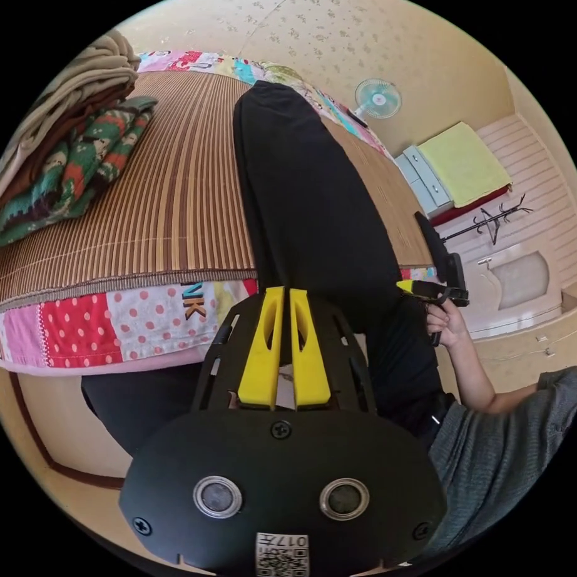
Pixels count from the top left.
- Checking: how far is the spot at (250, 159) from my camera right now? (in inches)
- About 10.0 inches.
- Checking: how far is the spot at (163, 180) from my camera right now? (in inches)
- About 6.8 inches.
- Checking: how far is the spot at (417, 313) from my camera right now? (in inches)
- About 18.1 inches.
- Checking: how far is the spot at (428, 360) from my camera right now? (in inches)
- About 14.7 inches.
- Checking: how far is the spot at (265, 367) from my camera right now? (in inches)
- About 2.8 inches.
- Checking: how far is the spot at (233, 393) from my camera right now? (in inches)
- About 2.4 inches.
